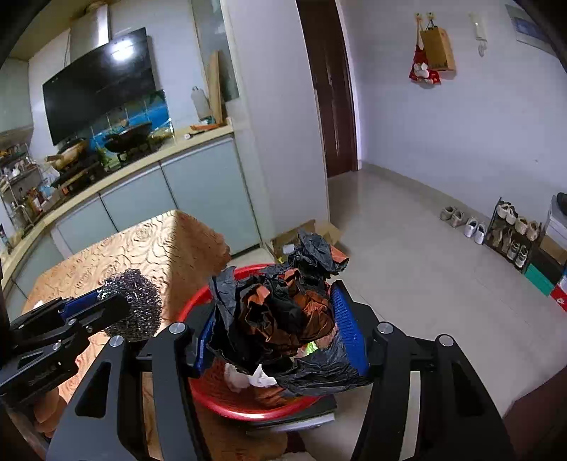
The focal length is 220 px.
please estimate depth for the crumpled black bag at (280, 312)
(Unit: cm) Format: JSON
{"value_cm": 9.3}

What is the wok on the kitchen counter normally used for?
It is used for frying and cooking food.

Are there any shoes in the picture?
Yes, there are.

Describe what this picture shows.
A robot with two black gripper arms holds a crumpled black plastic bag over a red tub, in a home with a kitchen counter on the left and a pale hallway on the right.

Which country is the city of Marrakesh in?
Morocco

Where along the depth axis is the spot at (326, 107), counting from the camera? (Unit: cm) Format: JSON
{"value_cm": 175.3}

